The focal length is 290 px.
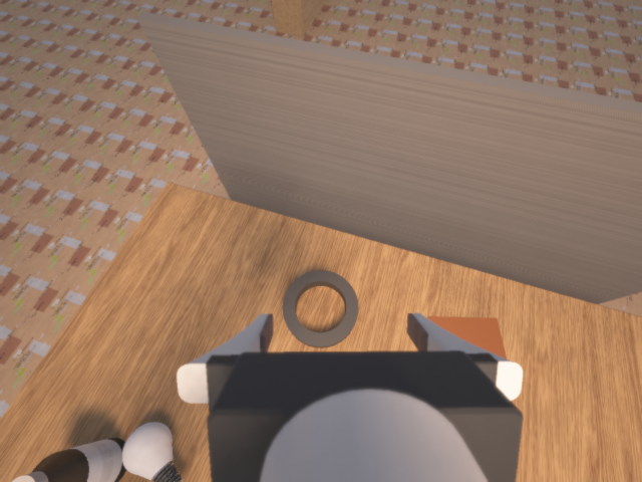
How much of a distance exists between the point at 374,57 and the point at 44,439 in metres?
0.658

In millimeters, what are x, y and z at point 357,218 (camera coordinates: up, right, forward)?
(56, 90, 701)

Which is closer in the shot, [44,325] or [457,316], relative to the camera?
[457,316]

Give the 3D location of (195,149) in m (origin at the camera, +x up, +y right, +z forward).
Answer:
(0.552, -0.757, 1.715)

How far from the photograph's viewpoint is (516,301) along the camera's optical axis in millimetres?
443

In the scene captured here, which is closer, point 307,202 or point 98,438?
point 98,438

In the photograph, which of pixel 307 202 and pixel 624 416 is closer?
pixel 624 416

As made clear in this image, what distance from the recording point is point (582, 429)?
0.369m

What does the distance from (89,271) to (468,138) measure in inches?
65.60

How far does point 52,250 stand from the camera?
142.7cm

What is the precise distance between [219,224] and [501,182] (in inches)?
19.02

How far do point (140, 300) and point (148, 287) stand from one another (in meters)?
0.022

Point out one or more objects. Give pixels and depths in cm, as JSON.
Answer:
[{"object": "bulb", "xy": [151, 454], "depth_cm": 32.6}, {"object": "bottle", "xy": [81, 464], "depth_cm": 29.6}]

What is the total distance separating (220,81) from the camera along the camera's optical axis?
1.549ft

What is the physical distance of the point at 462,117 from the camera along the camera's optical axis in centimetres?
39.1

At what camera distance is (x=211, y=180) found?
1609mm

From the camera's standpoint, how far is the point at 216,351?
102 mm

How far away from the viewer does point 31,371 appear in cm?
118.2
